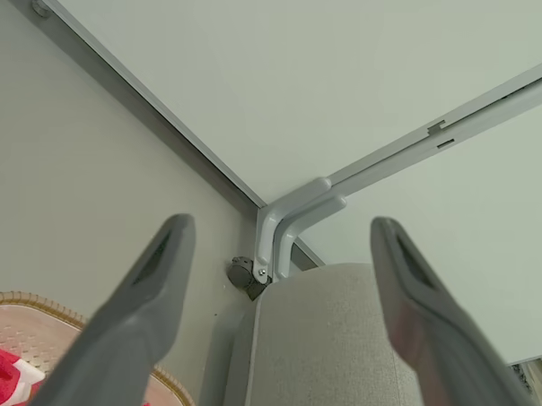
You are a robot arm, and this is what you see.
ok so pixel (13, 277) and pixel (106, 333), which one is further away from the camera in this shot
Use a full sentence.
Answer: Measured from the camera, the farther of pixel (13, 277) and pixel (106, 333) is pixel (13, 277).
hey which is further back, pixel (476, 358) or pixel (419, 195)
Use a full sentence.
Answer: Of pixel (476, 358) and pixel (419, 195), the more remote from the camera is pixel (419, 195).
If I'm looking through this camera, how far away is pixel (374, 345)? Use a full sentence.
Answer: The estimated depth of pixel (374, 345) from the camera is 582 millimetres.
